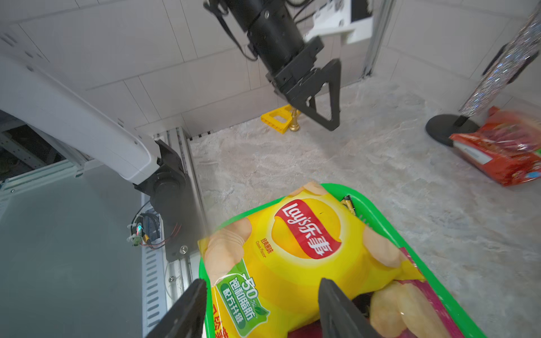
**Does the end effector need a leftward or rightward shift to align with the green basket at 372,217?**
Right.

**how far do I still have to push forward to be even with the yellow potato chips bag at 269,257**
Something like 8.7 cm.

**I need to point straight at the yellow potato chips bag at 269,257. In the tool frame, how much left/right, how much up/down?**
Go 0.6 cm to the right and 7.6 cm down.

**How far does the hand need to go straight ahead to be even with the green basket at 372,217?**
16.3 cm along the approach axis.

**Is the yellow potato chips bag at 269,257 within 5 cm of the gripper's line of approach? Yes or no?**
no

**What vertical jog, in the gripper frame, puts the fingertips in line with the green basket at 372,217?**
The up/down move of the end effector in its own frame that lines it up with the green basket at 372,217 is 8.3 cm down.

